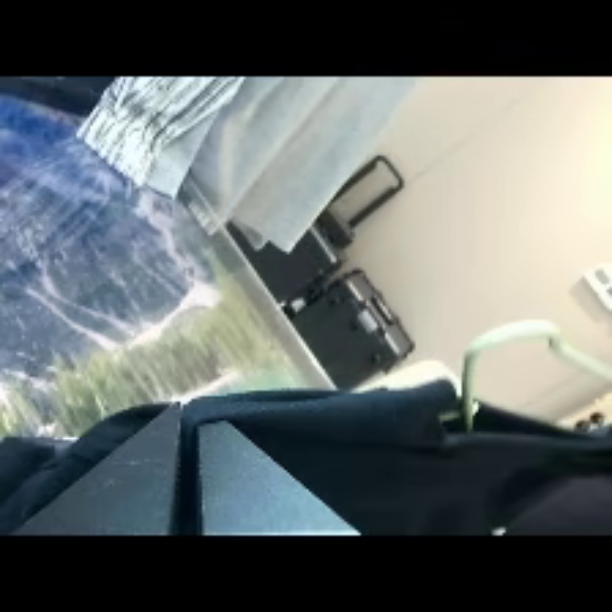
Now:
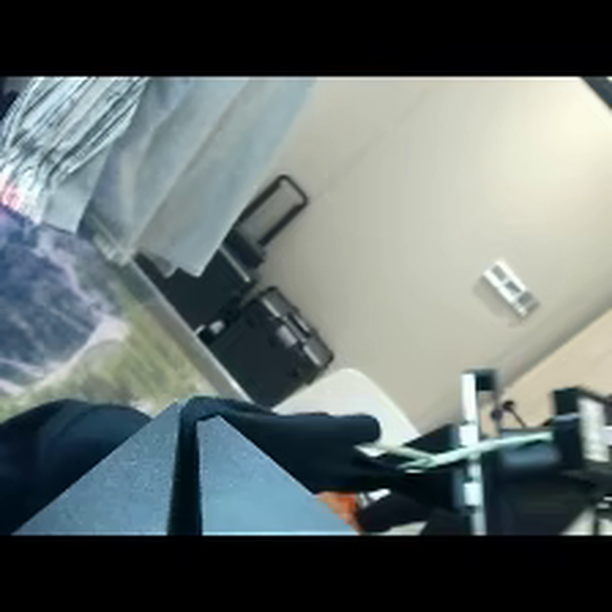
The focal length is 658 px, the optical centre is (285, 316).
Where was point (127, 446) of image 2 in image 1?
on the gripper
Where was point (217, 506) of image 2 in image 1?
on the gripper
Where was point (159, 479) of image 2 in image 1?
on the gripper
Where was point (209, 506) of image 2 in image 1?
on the gripper
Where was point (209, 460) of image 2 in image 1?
on the gripper
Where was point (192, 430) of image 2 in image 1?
on the gripper
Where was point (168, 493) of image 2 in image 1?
on the gripper
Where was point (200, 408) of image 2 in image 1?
on the gripper
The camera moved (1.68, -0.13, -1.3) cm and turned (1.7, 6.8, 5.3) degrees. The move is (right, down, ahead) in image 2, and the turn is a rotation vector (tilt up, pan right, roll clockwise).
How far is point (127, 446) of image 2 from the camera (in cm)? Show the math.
Same point in image 1: it moves with the camera, so can't triangulate
Estimated depth ≈ 13.1 cm
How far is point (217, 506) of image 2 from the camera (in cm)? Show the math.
Same point in image 1: it moves with the camera, so can't triangulate
Estimated depth ≈ 10.7 cm
